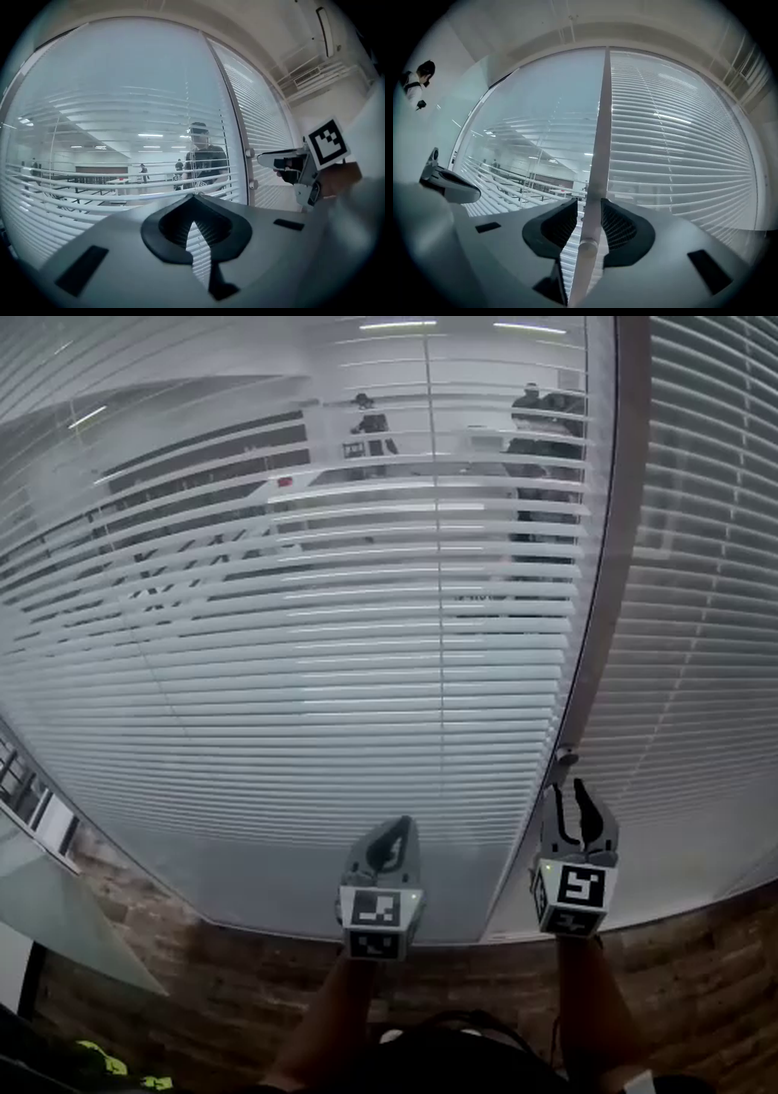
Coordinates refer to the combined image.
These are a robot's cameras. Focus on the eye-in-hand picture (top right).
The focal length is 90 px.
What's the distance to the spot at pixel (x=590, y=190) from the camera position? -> 13.7 cm.
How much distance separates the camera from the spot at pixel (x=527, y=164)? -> 21.0 cm.
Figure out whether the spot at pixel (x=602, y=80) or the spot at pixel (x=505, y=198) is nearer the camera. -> The spot at pixel (x=505, y=198).
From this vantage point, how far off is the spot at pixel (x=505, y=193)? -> 18.6 cm.
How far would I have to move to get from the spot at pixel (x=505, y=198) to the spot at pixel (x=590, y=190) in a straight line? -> 22.7 cm.
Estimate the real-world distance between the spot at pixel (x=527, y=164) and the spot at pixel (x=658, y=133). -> 31.9 cm.
